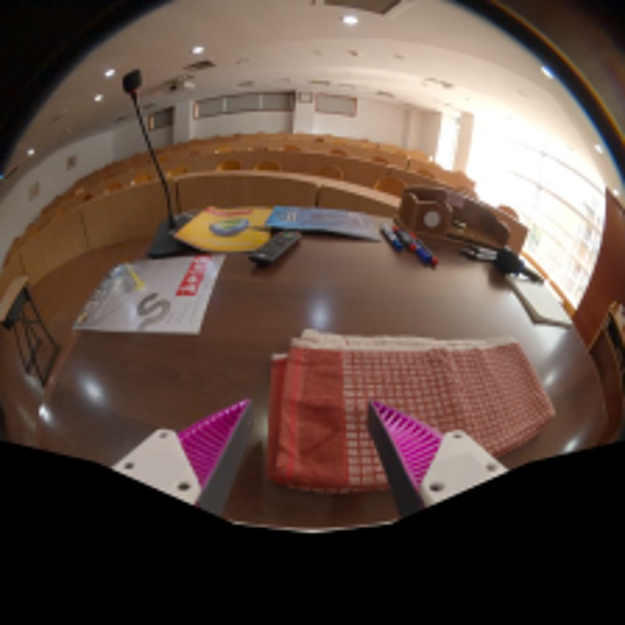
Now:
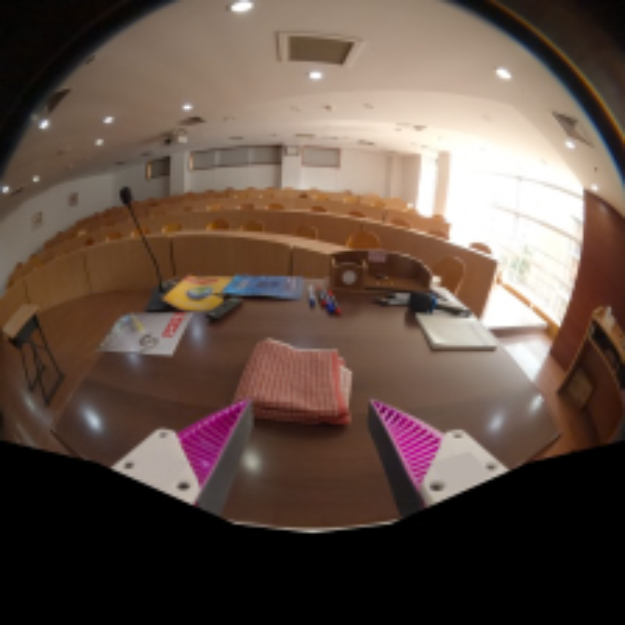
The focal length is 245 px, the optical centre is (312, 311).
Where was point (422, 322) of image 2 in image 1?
[518, 286]
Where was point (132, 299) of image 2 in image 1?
[133, 251]
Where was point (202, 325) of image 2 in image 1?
[243, 273]
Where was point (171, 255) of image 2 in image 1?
[177, 198]
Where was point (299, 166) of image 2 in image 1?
[313, 112]
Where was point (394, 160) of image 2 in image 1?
[413, 114]
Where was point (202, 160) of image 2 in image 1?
[209, 107]
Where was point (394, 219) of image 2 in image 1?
[420, 169]
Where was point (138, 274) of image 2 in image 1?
[139, 224]
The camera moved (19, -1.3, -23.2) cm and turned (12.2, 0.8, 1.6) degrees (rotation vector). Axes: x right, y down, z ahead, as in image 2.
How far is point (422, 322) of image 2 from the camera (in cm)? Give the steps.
In image 1: (518, 286)
Lens distortion: too large to triangulate
Depth by eye ≈ 71.6 cm
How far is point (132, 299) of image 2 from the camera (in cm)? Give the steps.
In image 1: (133, 251)
Lens distortion: too large to triangulate
Depth by eye ≈ 259.4 cm
